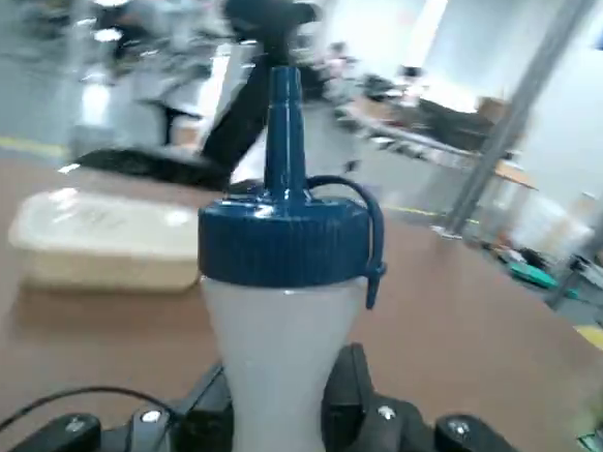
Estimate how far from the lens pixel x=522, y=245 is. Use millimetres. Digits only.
3516
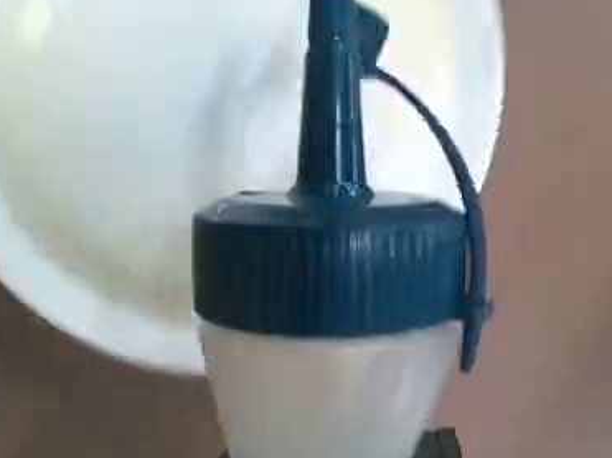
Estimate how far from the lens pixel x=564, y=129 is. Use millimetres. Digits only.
283
